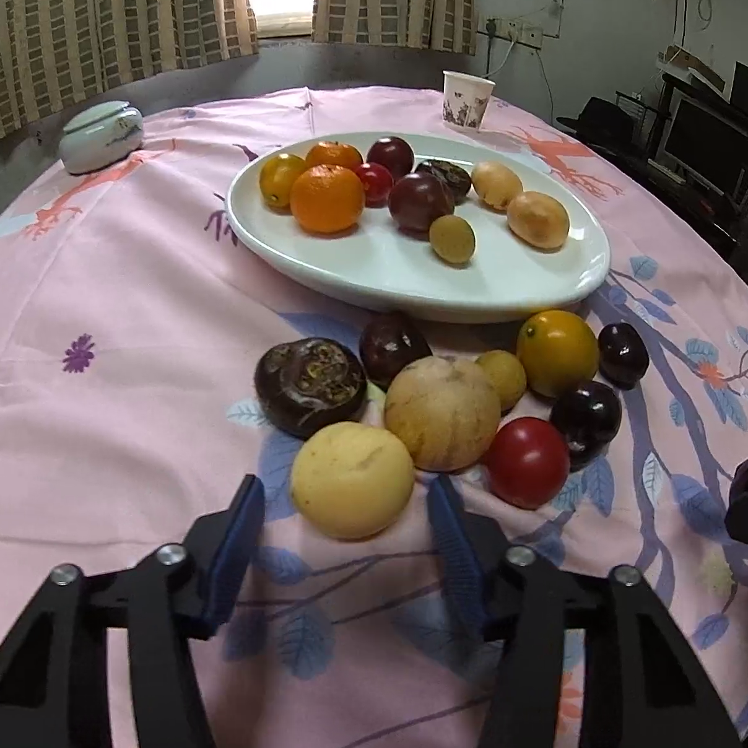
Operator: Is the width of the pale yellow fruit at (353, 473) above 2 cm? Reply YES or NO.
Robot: YES
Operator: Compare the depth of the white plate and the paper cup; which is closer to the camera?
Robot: the white plate
